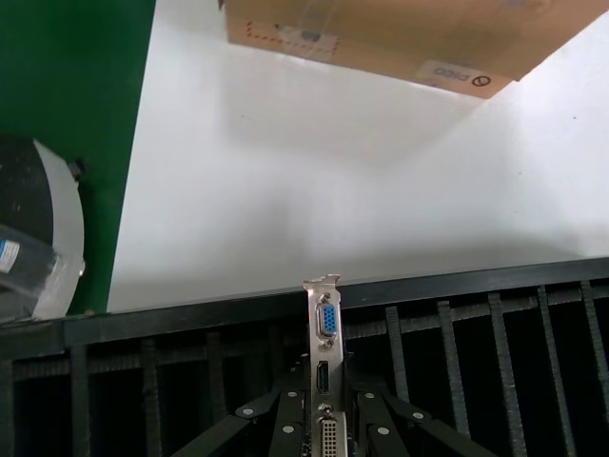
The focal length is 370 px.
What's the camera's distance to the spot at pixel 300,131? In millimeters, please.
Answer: Looks like 263 mm.
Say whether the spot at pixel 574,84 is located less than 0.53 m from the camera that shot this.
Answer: Yes.
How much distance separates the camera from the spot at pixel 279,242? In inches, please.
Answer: Maybe 10 in.
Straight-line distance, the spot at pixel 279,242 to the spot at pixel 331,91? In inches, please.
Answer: Roughly 5 in in a straight line.
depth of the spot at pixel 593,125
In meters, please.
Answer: 0.30 m.
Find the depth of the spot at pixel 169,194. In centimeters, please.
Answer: It's 24 cm away.
